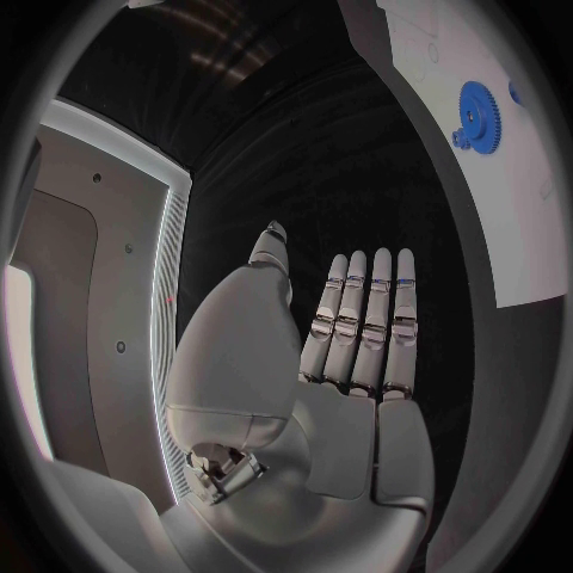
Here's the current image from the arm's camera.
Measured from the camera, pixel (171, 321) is 108 cm away.
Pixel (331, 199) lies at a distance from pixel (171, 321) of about 128 cm.
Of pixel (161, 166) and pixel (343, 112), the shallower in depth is pixel (343, 112).
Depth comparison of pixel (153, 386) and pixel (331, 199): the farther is pixel (153, 386).
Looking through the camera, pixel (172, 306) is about 110 cm away.
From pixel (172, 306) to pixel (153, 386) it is 52 cm.
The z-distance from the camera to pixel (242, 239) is 76 cm.
